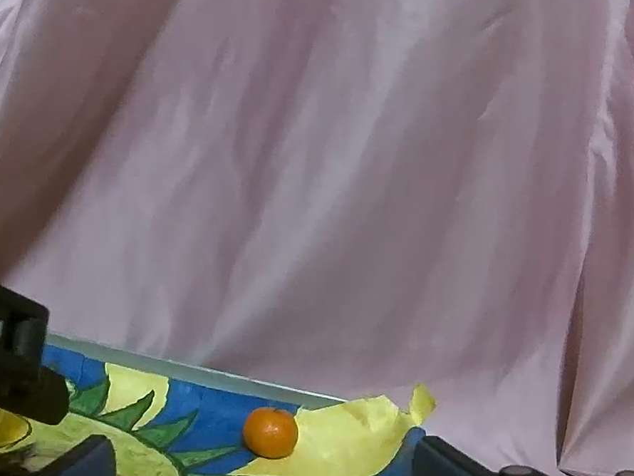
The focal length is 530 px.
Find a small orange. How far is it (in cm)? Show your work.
Location: (268, 430)
Opposite edges: (242, 433), (297, 433)
Size in the image = 297 − 242 = 55 px
Physical size ≈ 3.4 cm
Depth = focal length × physical size ÷ size in the image = 530 × 3.4 ÷ 55 = 32.8 cm
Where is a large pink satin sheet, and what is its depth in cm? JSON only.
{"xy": [352, 107], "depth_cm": 37.6}
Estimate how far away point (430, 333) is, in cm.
46.0
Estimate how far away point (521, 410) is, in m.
0.475
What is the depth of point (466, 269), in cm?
44.3
